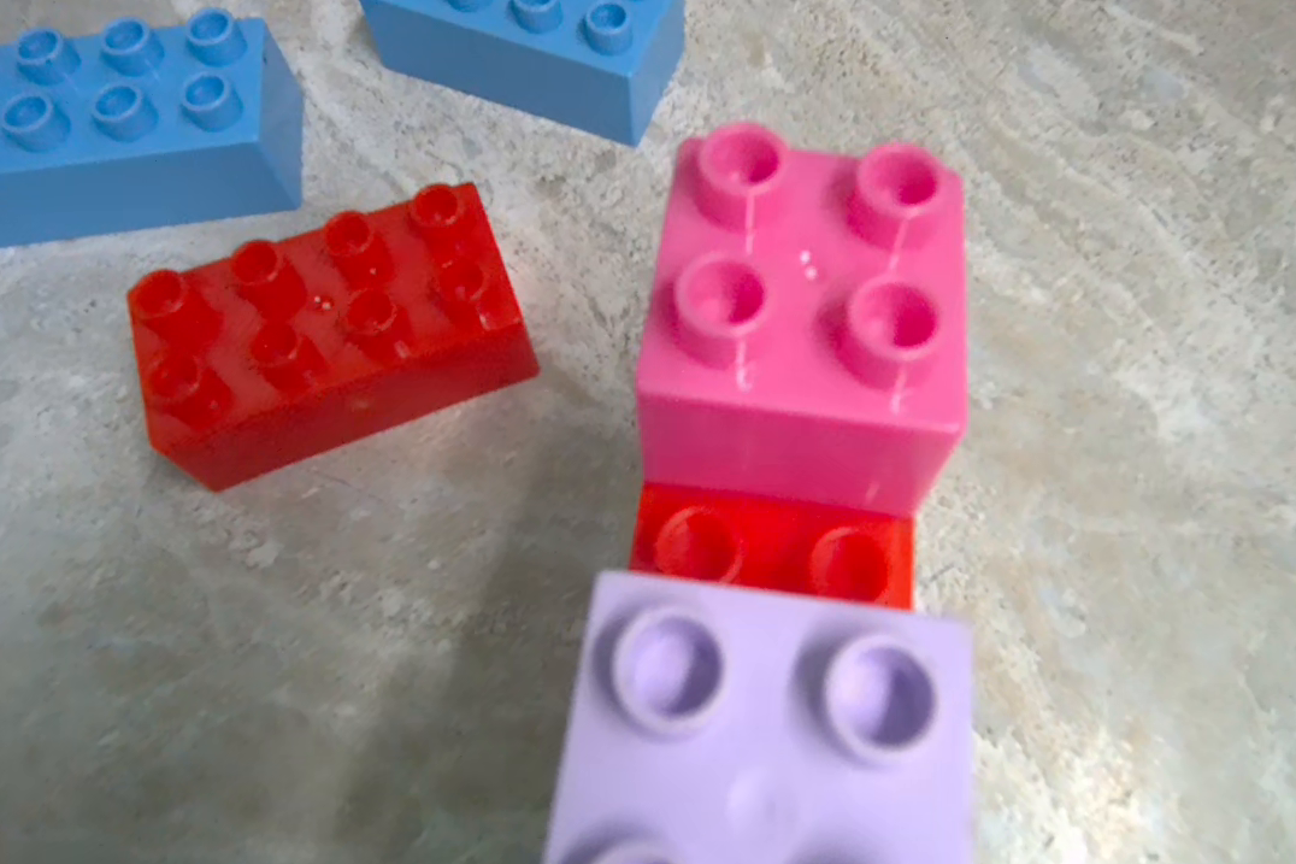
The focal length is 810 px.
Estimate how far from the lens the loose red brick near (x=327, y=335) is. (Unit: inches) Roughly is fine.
6 in
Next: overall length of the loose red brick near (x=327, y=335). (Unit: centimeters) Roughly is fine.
6 cm
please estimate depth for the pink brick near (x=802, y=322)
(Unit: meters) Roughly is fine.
0.07 m
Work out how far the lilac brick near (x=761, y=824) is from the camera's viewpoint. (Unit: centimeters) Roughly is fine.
6 cm
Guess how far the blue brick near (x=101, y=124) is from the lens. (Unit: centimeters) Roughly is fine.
15 cm
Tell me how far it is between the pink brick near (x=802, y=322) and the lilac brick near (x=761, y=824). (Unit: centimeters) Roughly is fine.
4 cm
